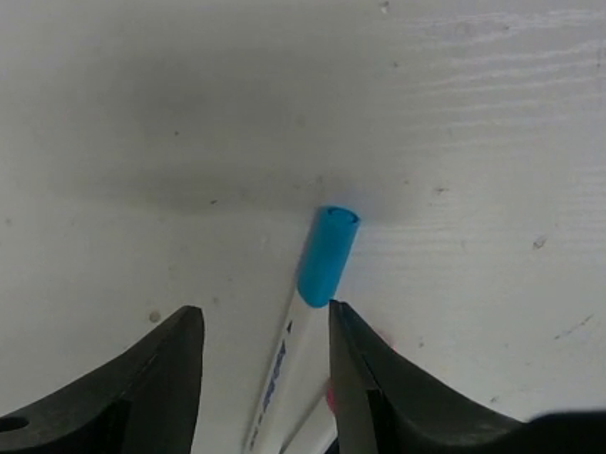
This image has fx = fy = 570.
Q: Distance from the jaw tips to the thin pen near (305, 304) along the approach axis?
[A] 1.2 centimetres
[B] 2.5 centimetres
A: B
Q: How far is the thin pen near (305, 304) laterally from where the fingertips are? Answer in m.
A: right: 0.012 metres
